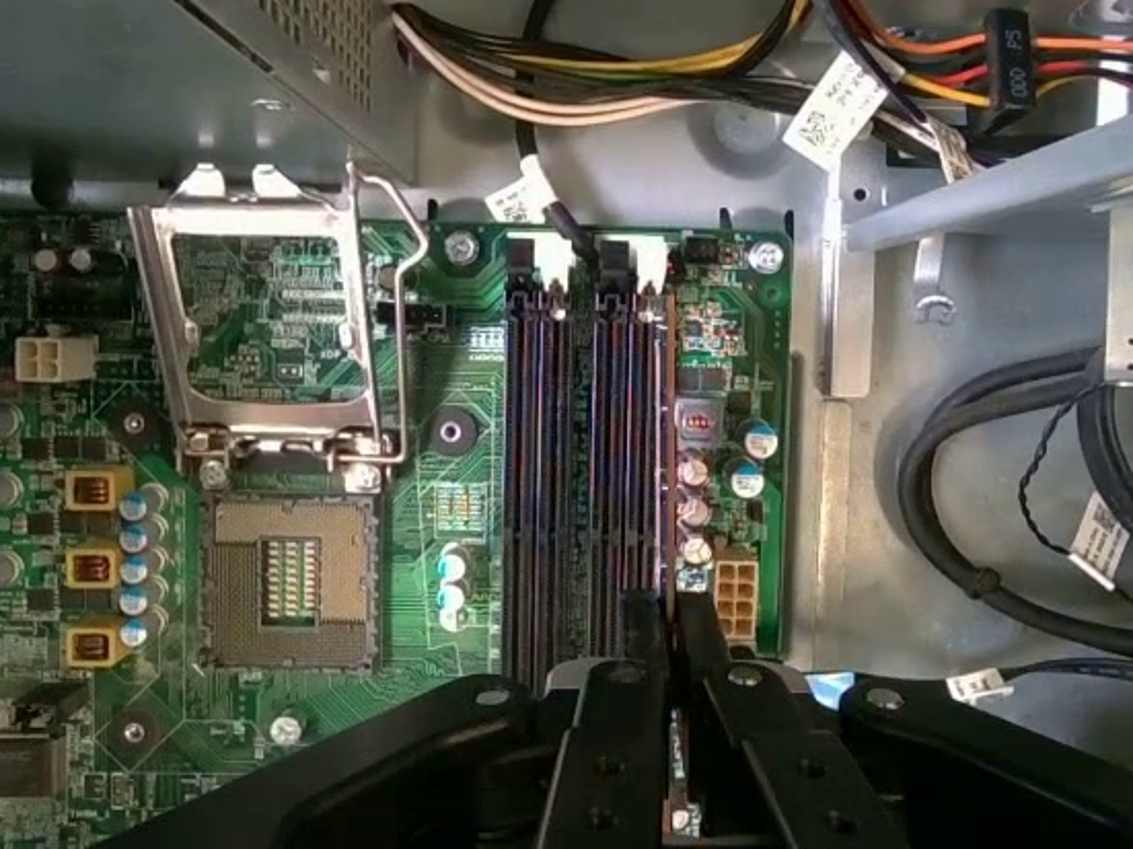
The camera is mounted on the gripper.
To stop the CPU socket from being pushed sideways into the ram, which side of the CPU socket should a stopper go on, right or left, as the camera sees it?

Right

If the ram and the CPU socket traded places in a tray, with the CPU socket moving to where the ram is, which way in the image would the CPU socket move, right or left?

Right

